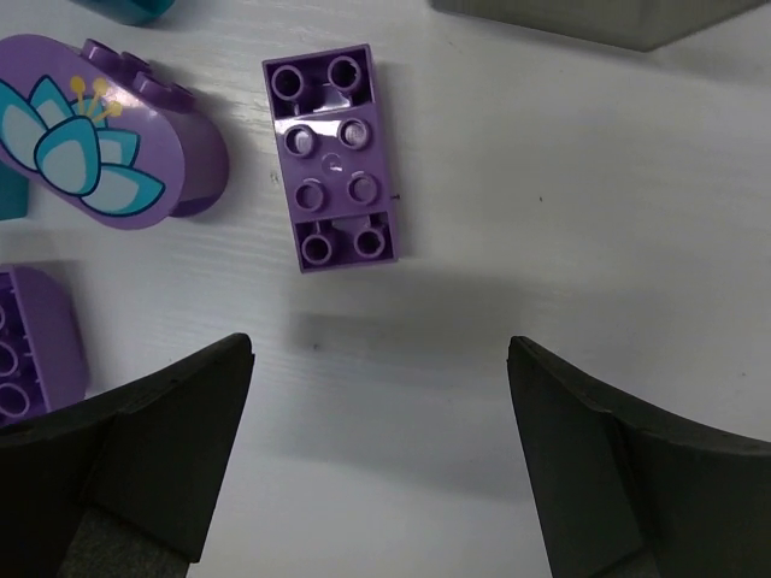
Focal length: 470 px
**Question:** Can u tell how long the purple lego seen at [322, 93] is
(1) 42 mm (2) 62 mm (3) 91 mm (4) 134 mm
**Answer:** 2

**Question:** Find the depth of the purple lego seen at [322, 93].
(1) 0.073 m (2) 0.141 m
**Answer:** 2

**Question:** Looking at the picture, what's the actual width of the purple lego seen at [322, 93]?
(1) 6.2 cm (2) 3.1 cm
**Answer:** 2

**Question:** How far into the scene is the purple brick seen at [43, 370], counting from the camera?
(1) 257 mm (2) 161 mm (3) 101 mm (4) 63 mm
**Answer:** 2

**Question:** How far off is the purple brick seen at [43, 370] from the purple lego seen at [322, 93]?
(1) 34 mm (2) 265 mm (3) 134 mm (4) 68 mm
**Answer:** 3

